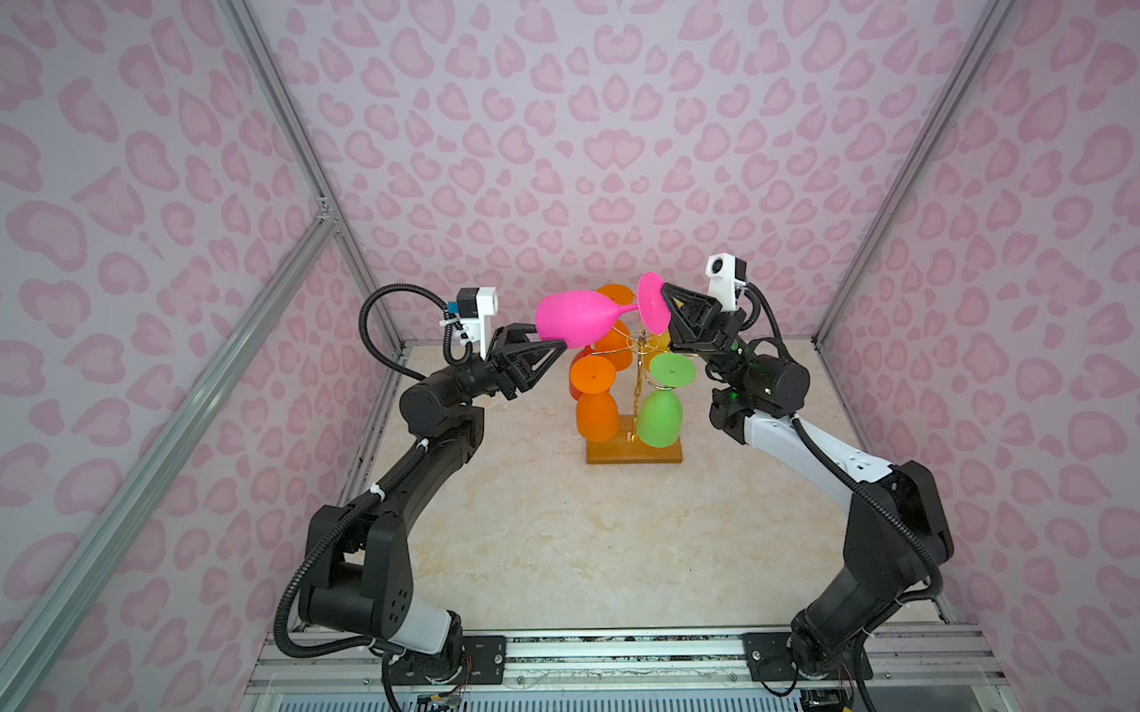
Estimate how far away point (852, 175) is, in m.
0.92
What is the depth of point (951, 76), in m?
0.78
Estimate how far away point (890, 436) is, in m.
1.01
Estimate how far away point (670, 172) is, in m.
0.92
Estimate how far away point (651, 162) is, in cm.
90.6
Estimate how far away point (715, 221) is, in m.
1.01
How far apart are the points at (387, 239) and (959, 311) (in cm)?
118.1
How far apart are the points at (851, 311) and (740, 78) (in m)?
0.65
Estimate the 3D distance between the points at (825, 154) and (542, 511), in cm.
92.5
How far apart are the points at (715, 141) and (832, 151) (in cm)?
23.7
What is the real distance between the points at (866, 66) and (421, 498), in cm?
100.6
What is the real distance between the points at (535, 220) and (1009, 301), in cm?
88.2
